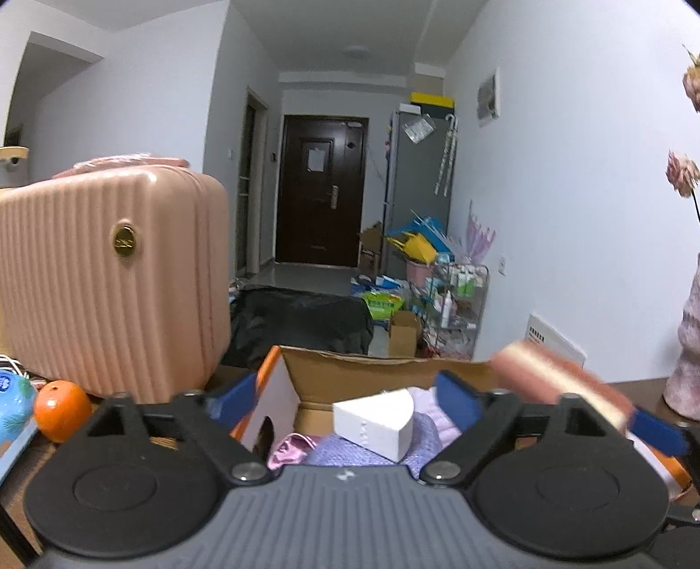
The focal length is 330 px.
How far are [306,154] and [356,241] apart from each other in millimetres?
1434

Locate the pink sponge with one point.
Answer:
[557, 383]

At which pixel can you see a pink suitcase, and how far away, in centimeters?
[110, 281], 22.8 centimeters

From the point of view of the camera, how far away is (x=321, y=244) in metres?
4.690

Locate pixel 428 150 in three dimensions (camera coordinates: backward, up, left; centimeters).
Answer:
(-264.3, 116.1, -67.7)

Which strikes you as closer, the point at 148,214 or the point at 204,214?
the point at 148,214

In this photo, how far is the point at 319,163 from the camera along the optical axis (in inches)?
172.84

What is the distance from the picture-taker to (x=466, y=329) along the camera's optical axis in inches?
74.47

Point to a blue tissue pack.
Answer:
(9, 405)

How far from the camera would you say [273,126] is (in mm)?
3921

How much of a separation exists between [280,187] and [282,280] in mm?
1465

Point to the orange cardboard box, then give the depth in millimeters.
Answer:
(278, 374), 291 millimeters

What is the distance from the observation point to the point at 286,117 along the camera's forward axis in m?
4.230

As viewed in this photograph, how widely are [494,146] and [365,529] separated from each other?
83.74 inches

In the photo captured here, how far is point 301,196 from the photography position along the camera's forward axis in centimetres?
451.1

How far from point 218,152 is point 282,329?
2116mm

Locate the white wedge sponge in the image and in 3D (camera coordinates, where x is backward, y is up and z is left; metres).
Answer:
[375, 423], at (-0.154, -0.069, -0.013)

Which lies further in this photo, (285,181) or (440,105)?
(285,181)

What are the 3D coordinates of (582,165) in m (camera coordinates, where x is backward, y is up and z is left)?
(-0.916, 0.433, -0.830)

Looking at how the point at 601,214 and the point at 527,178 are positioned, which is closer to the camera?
the point at 601,214

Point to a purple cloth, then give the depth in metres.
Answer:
(349, 454), 0.158 metres

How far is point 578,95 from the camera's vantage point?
0.864m

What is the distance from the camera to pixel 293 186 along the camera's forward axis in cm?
447.6
